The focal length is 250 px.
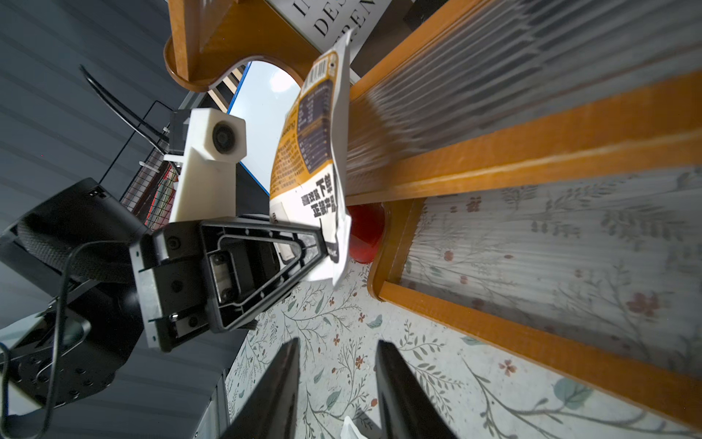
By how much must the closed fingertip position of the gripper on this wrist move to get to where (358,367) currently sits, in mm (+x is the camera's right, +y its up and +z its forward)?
(22, -120, 201)

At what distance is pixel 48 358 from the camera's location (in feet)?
0.562

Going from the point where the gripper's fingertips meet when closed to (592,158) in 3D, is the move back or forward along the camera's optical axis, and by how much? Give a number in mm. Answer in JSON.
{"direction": "back", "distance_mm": 32}

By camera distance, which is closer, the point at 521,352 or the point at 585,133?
the point at 585,133

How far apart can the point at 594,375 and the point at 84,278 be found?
33.2 cm

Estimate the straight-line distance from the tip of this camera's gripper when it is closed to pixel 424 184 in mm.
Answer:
75

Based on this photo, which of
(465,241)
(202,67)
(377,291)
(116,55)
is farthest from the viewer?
(116,55)

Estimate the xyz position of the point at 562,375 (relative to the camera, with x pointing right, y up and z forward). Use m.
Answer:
(0.134, -0.090, 0.148)

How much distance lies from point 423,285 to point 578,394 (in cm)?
13.8

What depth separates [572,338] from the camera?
16.4 cm

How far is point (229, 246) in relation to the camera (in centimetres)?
14.6

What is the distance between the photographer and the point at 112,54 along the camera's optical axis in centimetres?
53.9

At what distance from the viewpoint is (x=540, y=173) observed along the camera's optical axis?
0.243 ft

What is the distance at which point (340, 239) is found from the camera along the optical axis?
12.0 centimetres

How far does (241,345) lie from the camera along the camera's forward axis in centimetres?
67.7

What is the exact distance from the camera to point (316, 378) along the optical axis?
0.347 m

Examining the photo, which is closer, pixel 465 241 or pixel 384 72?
pixel 384 72

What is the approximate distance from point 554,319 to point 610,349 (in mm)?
29

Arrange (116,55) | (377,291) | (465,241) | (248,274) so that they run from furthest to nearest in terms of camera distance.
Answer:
(116,55) → (377,291) → (465,241) → (248,274)

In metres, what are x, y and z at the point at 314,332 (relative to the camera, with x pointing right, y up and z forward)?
(-0.042, -0.177, 0.400)

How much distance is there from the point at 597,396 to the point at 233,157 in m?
0.265

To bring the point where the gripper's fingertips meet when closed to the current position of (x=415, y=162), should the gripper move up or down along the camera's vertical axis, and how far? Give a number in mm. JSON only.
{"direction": "up", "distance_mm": 75}

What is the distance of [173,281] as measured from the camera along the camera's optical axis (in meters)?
0.134

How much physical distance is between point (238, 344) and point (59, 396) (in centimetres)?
53.7

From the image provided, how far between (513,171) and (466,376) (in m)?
0.191

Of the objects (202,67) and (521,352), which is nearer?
(521,352)

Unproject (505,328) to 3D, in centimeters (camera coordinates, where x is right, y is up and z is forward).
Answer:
(12.0, -7.6, 17.8)
